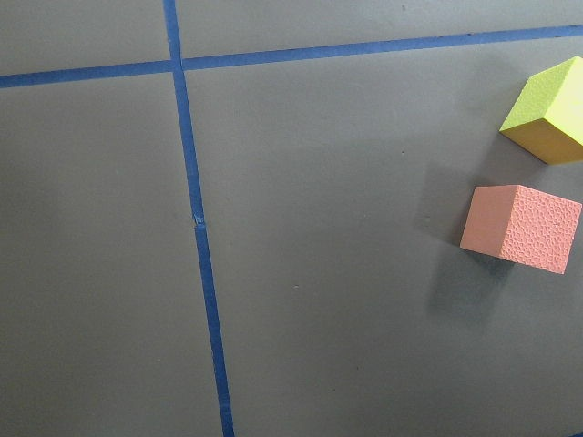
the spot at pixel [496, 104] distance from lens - 39.1 cm.
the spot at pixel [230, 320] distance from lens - 37.1 cm.
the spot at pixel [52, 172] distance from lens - 34.8 cm.
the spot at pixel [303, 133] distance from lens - 37.1 cm.
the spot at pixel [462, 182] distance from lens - 39.0 cm.
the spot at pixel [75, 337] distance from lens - 35.6 cm.
